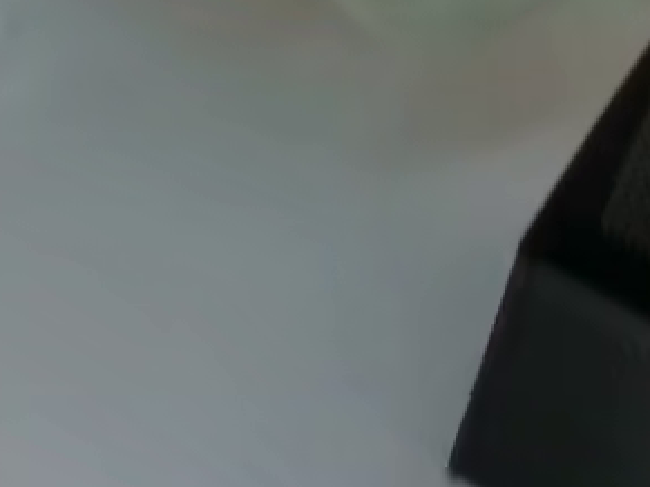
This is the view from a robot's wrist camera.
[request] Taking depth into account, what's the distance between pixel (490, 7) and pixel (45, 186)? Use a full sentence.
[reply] The direct distance between pixel (490, 7) and pixel (45, 186) works out to 12.5 cm.
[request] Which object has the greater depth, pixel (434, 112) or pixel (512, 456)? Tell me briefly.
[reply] For pixel (434, 112) versus pixel (512, 456), the deeper object is pixel (434, 112).
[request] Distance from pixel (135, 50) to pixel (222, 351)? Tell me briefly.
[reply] The distance of pixel (222, 351) from pixel (135, 50) is about 8.9 cm.
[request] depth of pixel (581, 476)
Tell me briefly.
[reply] By my estimate, pixel (581, 476) is 25.1 cm from the camera.
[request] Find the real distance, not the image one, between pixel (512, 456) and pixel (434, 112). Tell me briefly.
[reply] Going straight from pixel (512, 456) to pixel (434, 112) covers 11.2 cm.
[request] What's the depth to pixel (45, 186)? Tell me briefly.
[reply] The z-distance from the camera to pixel (45, 186) is 33.0 cm.
